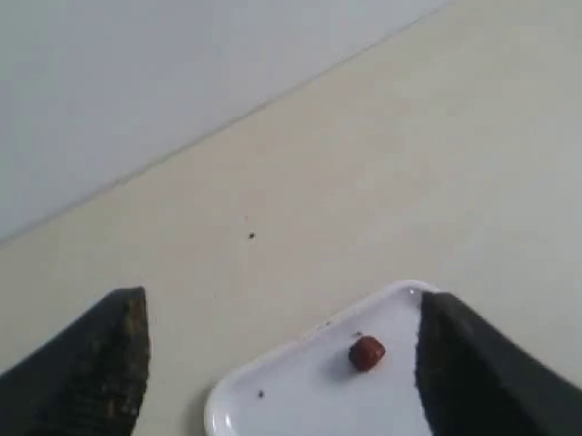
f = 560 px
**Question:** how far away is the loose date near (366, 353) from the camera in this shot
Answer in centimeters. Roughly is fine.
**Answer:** Depth: 39 centimeters.

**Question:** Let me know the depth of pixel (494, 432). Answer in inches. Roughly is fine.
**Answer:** I'd say 3 inches.

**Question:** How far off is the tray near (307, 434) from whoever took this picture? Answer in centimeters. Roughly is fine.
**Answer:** That's 38 centimeters.

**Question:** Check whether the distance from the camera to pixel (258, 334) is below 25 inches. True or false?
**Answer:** True

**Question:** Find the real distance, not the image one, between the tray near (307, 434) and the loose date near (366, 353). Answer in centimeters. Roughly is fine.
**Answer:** About 6 centimeters apart.

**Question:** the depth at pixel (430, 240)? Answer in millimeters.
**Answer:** Roughly 443 millimeters.

